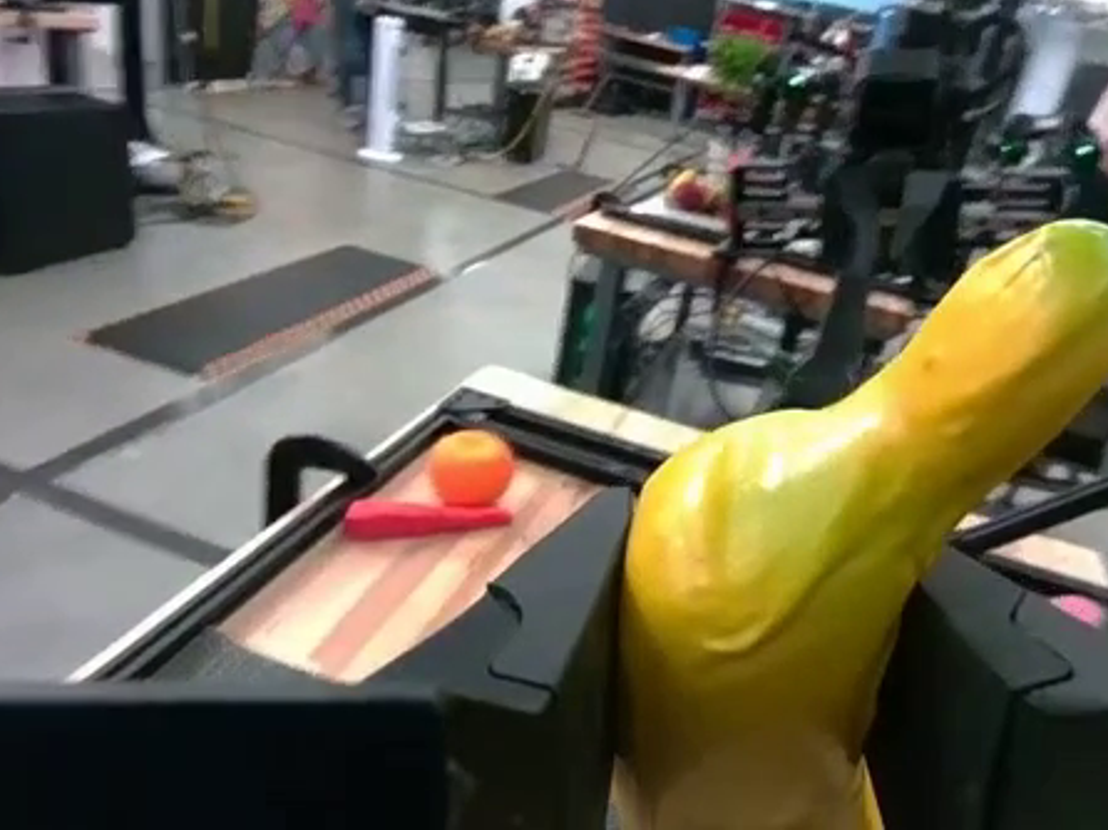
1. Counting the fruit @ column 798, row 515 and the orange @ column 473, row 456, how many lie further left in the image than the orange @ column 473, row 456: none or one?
none
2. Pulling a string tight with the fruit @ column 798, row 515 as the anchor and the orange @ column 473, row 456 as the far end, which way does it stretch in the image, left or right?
left
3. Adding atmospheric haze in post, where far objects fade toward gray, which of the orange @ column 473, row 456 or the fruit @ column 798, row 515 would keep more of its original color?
the fruit
